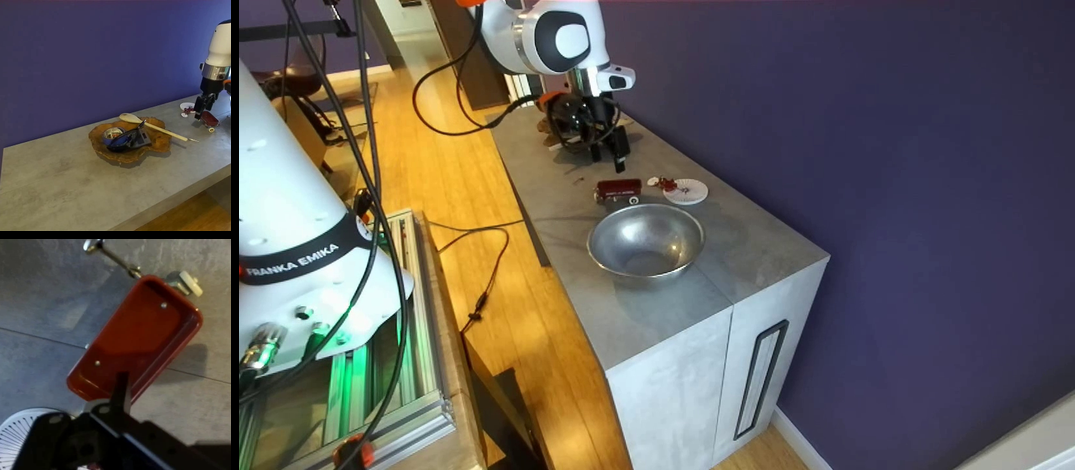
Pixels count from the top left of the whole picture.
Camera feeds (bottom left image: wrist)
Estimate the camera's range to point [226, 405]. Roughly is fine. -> Around 23 centimetres.
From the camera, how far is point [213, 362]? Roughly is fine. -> Around 22 centimetres.
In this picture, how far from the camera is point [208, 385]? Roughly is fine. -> Around 23 centimetres.
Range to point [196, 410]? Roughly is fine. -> Around 24 centimetres.
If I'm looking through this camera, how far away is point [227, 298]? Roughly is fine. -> Around 20 centimetres.
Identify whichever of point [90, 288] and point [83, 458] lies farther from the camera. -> Point [90, 288].
